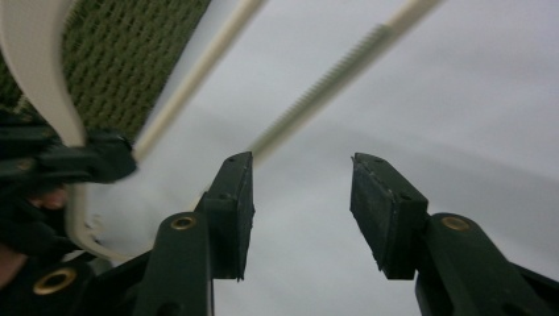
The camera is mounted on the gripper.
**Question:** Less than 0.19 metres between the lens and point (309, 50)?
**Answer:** Nope.

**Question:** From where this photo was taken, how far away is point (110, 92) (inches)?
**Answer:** 12.9 inches.

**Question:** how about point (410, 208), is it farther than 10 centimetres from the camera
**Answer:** Nope.

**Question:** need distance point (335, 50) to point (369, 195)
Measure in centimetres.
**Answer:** 18.9 centimetres.

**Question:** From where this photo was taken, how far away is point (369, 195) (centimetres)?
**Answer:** 8.6 centimetres.

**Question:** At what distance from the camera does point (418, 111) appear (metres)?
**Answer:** 0.192 metres.

